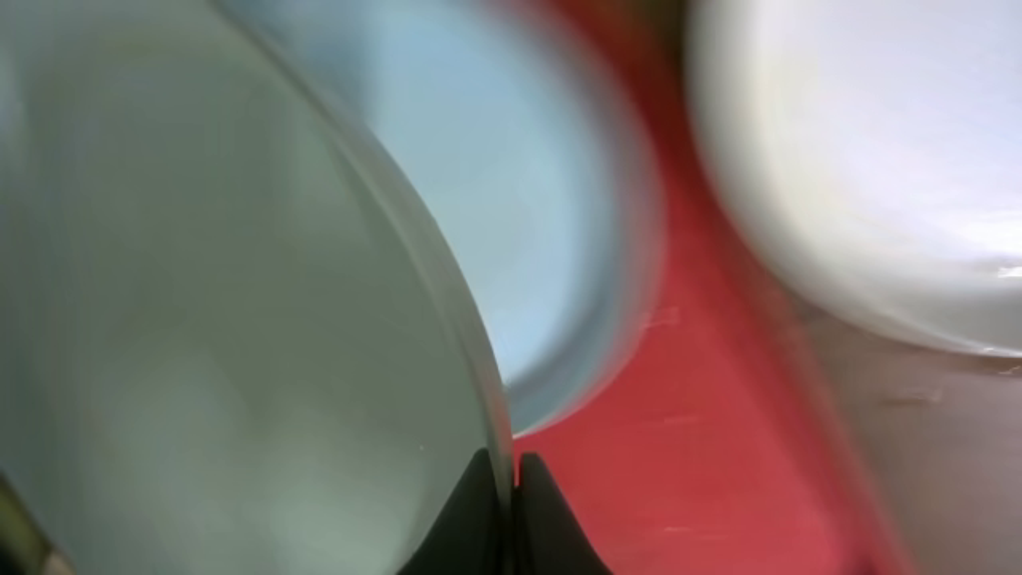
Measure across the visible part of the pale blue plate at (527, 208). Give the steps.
Real span ≈ 8.2 cm
Opposite edges: (418, 191), (601, 68)
Apparent span = √((601 − 418)² + (191 − 68)²) = 220 px
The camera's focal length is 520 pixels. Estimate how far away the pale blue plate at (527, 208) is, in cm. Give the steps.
Depth = focal length × real span ÷ apparent span = 520 × 8.2 ÷ 220 = 19.4 cm
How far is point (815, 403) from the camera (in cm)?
19.5
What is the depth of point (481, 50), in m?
0.177
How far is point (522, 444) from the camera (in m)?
0.241
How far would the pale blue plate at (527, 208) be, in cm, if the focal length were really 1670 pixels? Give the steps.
Depth = focal length × real span ÷ apparent span = 1670 × 8.2 ÷ 220 = 62.2 cm
